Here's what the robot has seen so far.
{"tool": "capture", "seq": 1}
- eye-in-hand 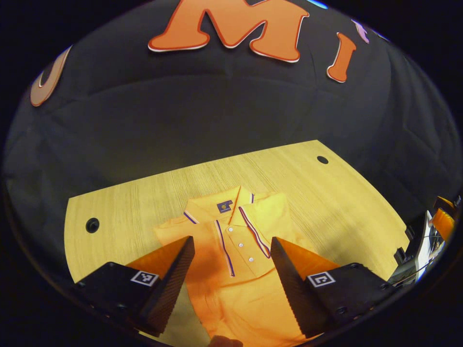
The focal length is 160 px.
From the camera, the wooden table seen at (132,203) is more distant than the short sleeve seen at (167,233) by 5.5 cm.
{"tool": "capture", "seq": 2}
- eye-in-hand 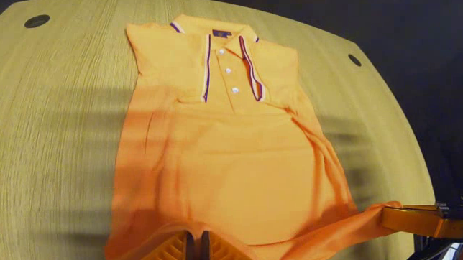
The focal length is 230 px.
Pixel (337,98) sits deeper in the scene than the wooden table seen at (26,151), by 26.7 cm.
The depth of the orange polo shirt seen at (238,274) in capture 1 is 25.5 cm.
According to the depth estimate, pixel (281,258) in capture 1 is 10.8 cm from the camera.
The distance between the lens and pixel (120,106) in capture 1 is 24.4 cm.
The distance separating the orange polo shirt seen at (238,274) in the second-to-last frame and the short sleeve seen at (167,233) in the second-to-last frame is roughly 18.7 cm.
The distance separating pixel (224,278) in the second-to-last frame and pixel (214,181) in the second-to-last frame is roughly 30.3 cm.
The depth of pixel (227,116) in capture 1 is 38.5 cm.
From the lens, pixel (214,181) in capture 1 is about 45.6 cm away.
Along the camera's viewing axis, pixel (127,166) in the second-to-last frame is 37.7 cm out.
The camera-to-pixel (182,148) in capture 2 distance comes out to 26.6 cm.
